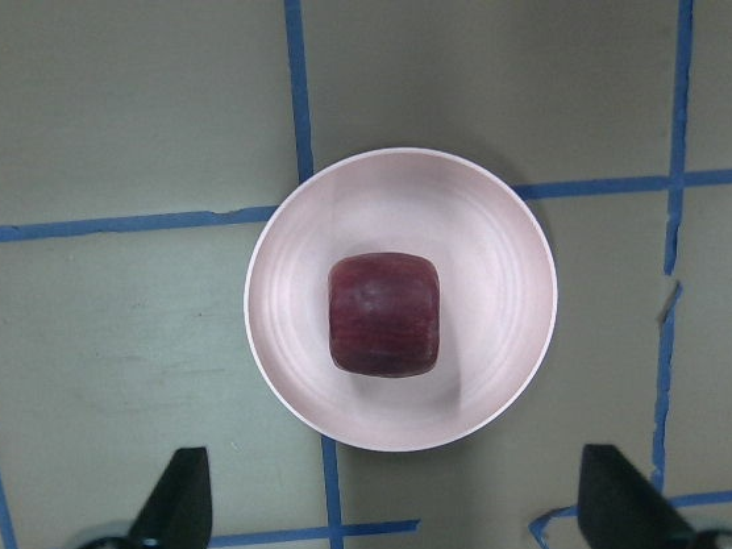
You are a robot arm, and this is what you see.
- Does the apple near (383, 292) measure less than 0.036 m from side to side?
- nope
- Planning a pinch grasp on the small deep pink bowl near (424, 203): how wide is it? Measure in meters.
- 0.194 m
